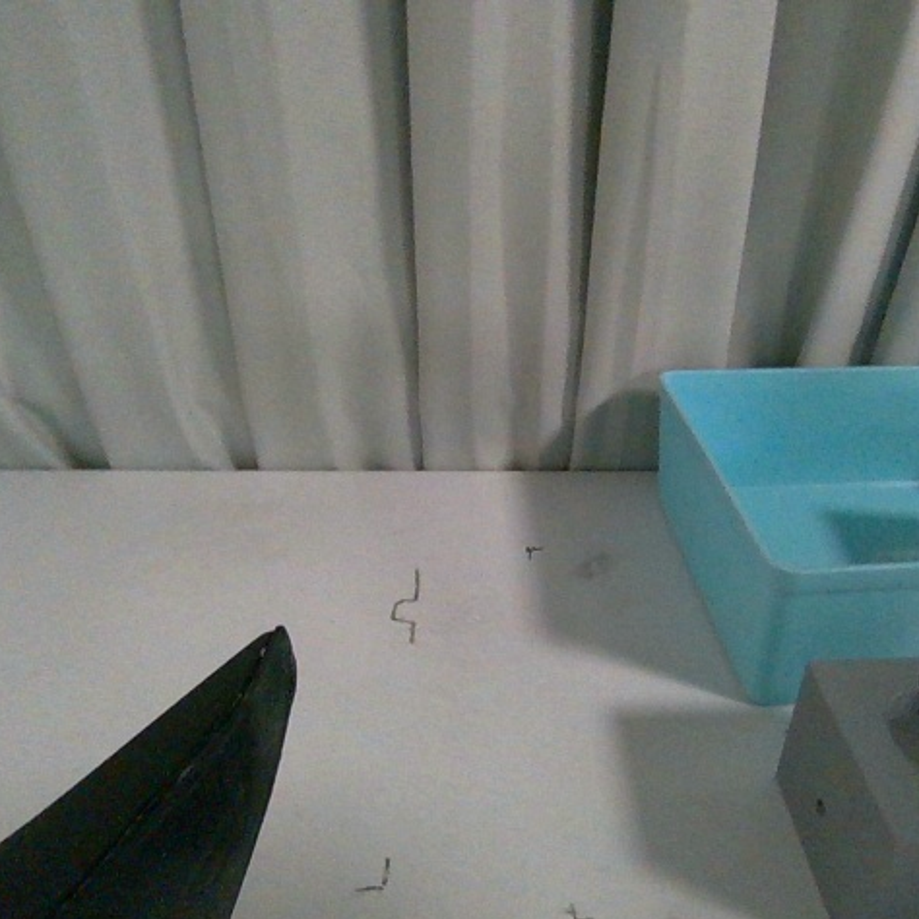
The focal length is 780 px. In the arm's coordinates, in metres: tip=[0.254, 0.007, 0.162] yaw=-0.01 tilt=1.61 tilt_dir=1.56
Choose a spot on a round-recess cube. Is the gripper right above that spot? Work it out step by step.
Round-recess cube: at (861, 778)
Where the gripper would land: below the image
Offset right in the image ≈ 0.128 m
Offset up in the image ≈ 0.127 m
Image right, in the arm's axes = (cos(yaw), sin(yaw)) = (cos(-0.01), sin(-0.01)) = (1.000, -0.010)
Image up, in the arm's axes = (-sin(yaw), cos(yaw)) = (0.010, 1.000)
Move = offset right * image right + offset up * image up = 0.128 * (1.000, -0.010) + 0.127 * (0.010, 1.000) = (0.129, 0.126) m
Target = tip + move = (0.254, 0.007) + (0.129, 0.126) = (0.383, 0.133) m
Length of the move = sqrt(0.129^2 + 0.126^2) = 0.180 m
Lined up (within 0.02 m)? 0.180 >= 0.02, so no
